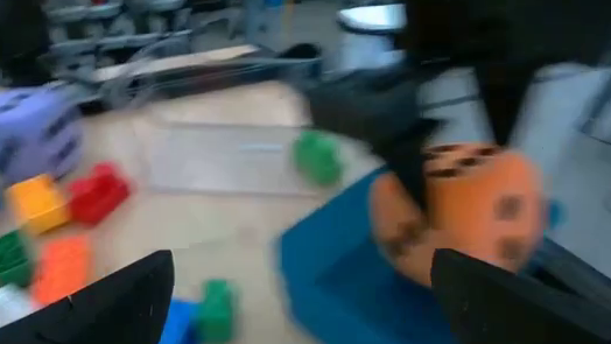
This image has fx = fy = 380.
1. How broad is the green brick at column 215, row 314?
1.0 inches
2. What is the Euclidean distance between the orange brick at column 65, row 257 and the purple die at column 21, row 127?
6.1 inches
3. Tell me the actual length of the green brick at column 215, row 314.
1.7 inches
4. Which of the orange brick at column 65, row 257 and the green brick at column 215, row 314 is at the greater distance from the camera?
The orange brick
